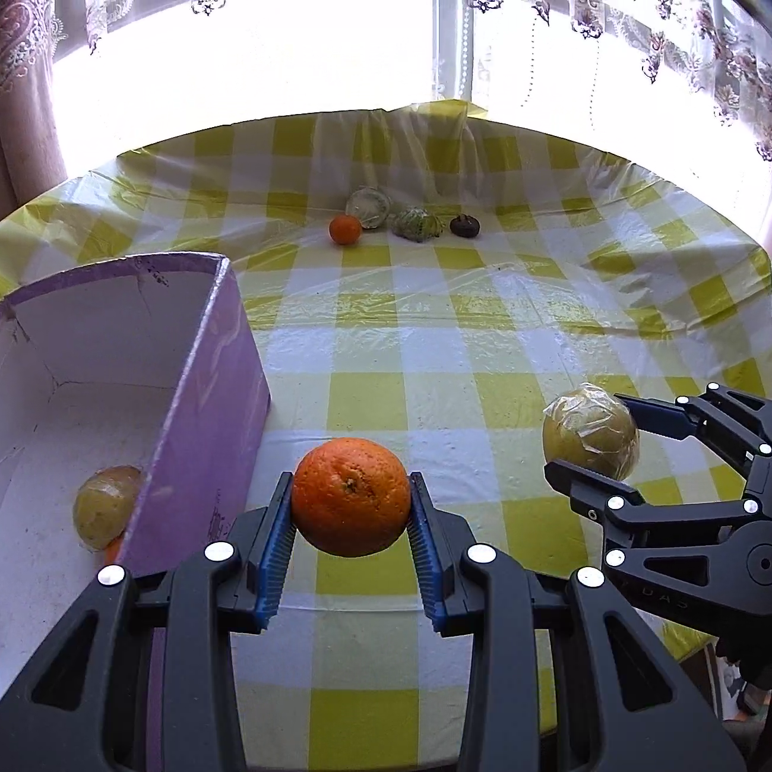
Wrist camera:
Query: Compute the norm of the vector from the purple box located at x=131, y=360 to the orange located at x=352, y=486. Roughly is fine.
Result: About 255 millimetres.
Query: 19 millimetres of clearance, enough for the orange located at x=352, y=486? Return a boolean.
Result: False
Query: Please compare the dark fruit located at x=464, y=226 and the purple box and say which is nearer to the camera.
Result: The purple box.
